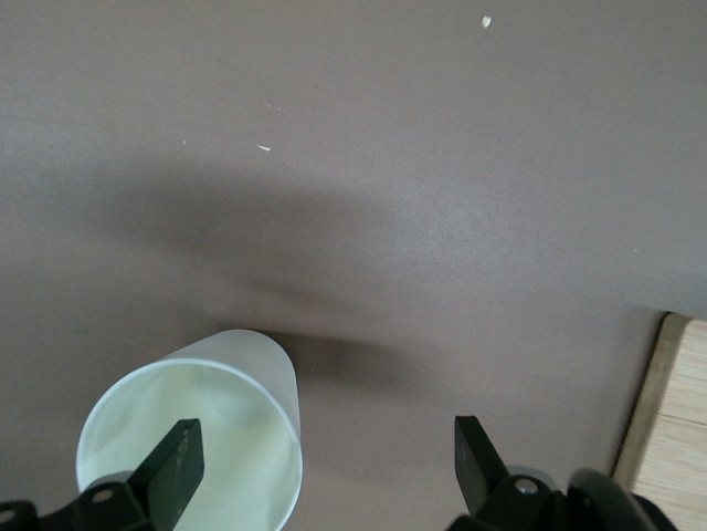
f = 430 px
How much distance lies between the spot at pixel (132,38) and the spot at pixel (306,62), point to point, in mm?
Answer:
84 mm
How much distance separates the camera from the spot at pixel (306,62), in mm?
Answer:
208 mm
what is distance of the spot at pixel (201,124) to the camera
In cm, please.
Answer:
20.9 cm
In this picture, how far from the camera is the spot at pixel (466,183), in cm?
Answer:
21.7 cm
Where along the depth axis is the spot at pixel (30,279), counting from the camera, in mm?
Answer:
213 mm
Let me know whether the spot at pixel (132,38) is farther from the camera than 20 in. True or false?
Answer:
false
